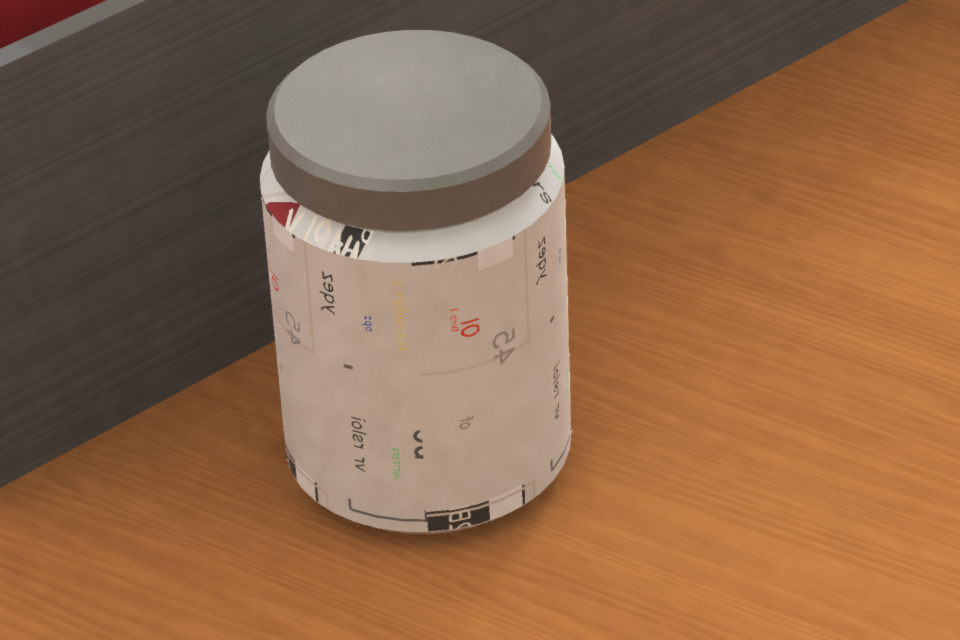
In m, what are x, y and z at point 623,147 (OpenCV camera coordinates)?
(0.041, -0.050, 0.943)

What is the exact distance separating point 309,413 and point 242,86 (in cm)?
8.9

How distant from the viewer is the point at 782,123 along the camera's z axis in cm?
95.3

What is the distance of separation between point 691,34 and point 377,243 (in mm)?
210

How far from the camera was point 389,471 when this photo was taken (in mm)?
797

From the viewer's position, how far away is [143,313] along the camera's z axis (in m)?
0.84

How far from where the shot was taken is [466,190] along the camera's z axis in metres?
0.75

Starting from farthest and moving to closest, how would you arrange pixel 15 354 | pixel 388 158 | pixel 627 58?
pixel 627 58, pixel 15 354, pixel 388 158

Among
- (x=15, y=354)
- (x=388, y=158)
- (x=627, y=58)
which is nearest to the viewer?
(x=388, y=158)

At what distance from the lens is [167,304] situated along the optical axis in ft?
2.78

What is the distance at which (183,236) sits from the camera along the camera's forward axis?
83.9 centimetres

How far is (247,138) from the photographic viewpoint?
2.750 feet

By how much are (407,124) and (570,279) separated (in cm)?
14.2

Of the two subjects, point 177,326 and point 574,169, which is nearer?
point 177,326

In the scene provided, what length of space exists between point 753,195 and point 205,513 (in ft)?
0.64

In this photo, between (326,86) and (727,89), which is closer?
(326,86)

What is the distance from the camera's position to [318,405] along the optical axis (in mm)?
796

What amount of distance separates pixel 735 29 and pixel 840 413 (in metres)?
0.15

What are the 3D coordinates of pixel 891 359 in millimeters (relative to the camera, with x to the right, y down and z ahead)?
(109, 10, 864)

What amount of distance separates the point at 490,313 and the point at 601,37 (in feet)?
0.54

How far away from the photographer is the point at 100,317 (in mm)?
832

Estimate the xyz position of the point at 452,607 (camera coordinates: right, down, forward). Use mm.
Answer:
(-7, 70, 795)
